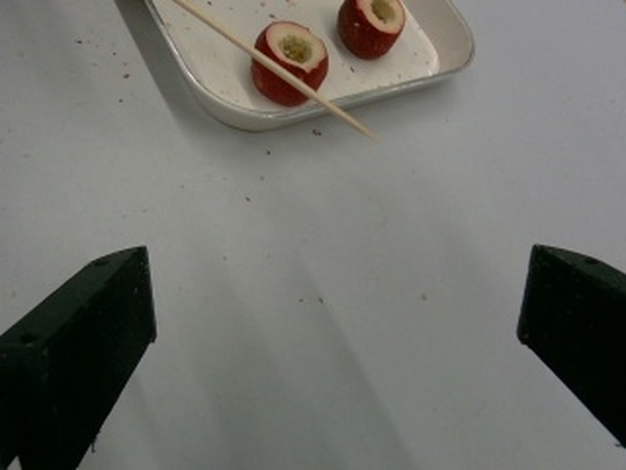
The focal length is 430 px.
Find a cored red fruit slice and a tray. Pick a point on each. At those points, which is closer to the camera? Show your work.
Cored red fruit slice: pixel (364, 40), depth ~ 19.0 cm
Tray: pixel (431, 53), depth ~ 22.0 cm
Comparison: 19.0 < 22.0
Closer to the camera: cored red fruit slice
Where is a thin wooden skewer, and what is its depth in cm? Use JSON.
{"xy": [270, 63], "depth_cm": 15.8}
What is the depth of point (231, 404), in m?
0.128
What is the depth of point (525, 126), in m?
0.228
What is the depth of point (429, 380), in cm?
15.1
